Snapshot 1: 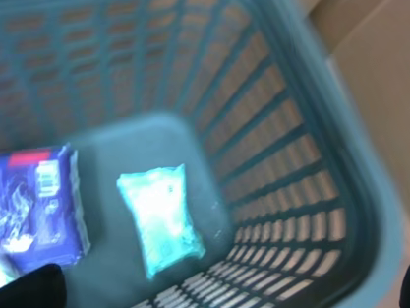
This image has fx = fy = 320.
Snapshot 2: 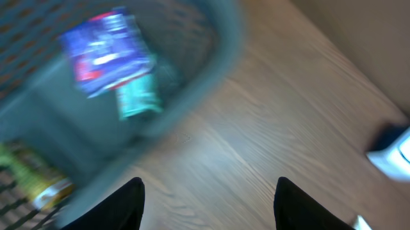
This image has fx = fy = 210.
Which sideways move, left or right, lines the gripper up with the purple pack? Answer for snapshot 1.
left
